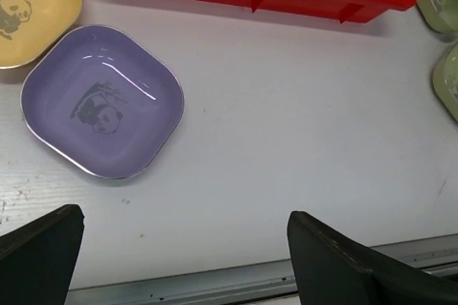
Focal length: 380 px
(1) Would a finger opening of 30 cm be wide enough for the lavender plate seen at column 103, row 102?
Solution: yes
(2) answer left or right: which way must the lavender plate seen at column 103, row 102 move to be horizontally centred in the image?
Solution: right
